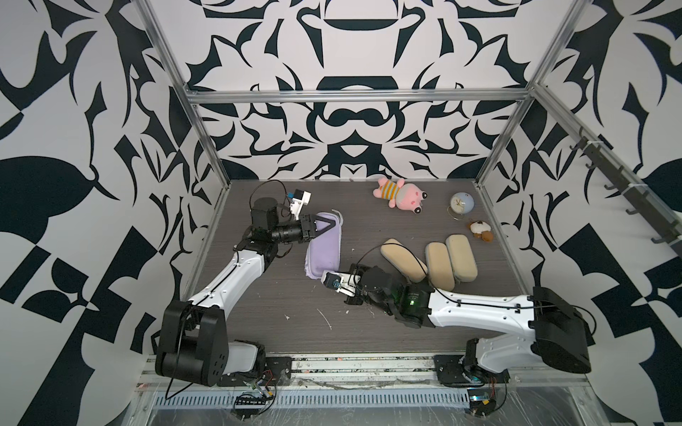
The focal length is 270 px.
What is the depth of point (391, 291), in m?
0.553
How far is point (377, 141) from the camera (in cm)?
111.7
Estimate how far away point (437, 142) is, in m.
1.132
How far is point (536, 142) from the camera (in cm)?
92.5
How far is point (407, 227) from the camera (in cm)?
106.7
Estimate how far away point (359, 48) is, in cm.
84.6
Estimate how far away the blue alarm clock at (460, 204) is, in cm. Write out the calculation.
Edge pixels: (450, 214), (471, 194)
Real span ≈ 10.9 cm
Span in the image = sqrt((471 - 450)^2 + (214 - 194)^2) = 29 px
Depth = focal length * real span / span in the image = 270 * 10.9 / 29 = 101.5 cm
